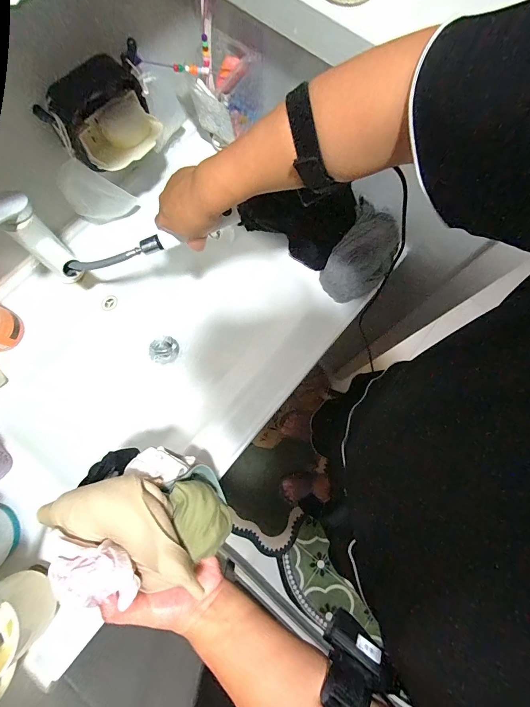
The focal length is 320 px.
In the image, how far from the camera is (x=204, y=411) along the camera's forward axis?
1.961ft

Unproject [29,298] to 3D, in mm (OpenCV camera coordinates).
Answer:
(-398, -92, 538)

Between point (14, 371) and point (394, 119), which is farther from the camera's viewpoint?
point (14, 371)

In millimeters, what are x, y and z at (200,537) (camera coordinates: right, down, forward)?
(-62, 175, 301)

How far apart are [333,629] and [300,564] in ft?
3.338

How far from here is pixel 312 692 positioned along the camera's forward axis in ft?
0.824

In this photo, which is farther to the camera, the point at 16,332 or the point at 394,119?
the point at 16,332

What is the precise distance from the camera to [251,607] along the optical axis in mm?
303

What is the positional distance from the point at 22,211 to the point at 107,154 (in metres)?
0.156

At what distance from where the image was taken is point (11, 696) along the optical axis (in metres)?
0.376

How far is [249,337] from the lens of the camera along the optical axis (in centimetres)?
63.5

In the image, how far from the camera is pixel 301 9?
1.230 feet

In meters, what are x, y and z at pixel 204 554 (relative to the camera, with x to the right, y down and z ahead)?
(-0.059, 0.194, 0.306)

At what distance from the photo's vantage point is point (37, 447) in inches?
20.37

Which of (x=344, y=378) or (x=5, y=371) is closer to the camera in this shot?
(x=5, y=371)

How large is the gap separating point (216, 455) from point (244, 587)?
95.4 cm

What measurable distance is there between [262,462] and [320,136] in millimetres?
1152

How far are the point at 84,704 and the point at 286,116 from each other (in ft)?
2.373

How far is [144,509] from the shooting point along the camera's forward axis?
27.1 cm

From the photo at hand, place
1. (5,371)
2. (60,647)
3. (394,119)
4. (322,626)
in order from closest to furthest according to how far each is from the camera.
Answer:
(394,119) → (60,647) → (5,371) → (322,626)

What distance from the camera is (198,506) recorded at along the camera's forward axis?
12.08 inches

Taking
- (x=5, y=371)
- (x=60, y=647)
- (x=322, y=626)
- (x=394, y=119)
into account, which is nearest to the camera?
(x=394, y=119)

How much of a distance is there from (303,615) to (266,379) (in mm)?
1084
